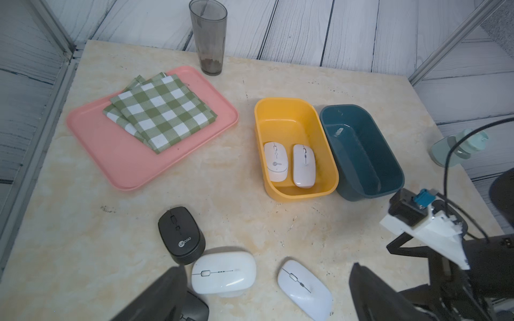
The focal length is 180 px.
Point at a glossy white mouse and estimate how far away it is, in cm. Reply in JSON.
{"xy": [223, 272], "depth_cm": 30.5}
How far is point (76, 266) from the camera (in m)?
0.28
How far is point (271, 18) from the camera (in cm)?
51.2
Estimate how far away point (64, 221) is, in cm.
29.5
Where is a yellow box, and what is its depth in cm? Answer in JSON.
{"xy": [288, 124], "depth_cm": 48.6}
